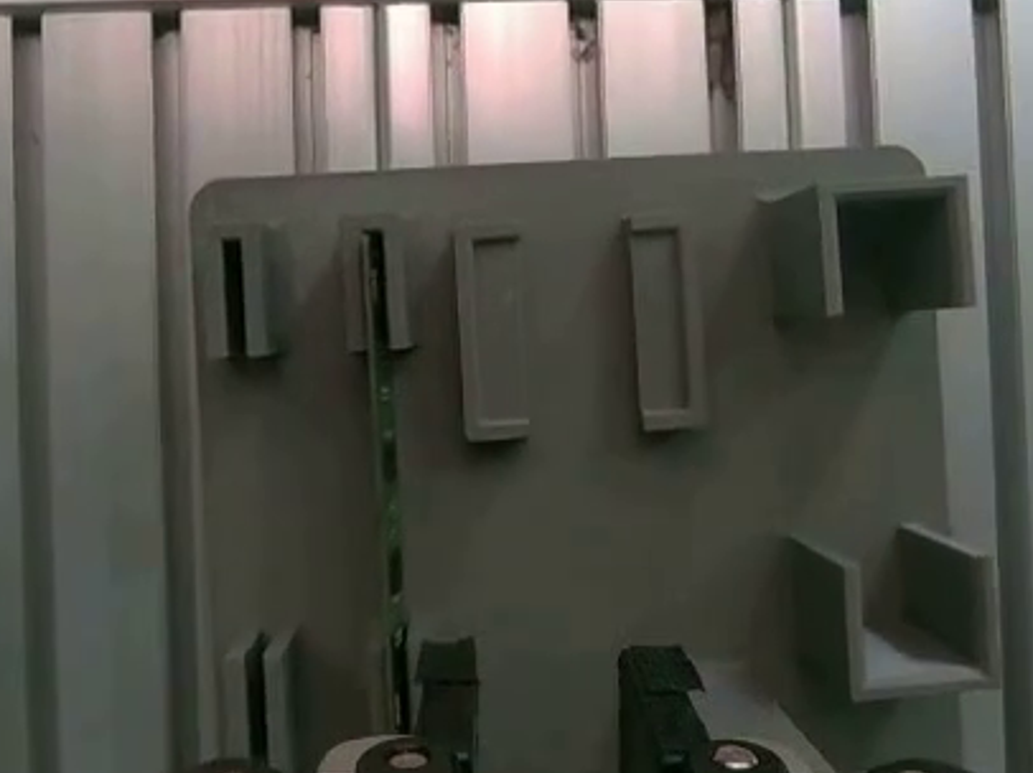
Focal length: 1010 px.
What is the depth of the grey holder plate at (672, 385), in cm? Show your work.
Actual size ≈ 20.6 cm
Edge pixels: (206, 545), (945, 506)
Size in the image = √((945 - 206)² + (545 - 506)²) = 740 px
Depth = focal length × actual size / size in the image = 1010 × 20.6 / 740 = 28.1 cm
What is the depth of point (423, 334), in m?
0.277
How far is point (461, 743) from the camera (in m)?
0.119
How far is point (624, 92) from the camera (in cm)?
29.0
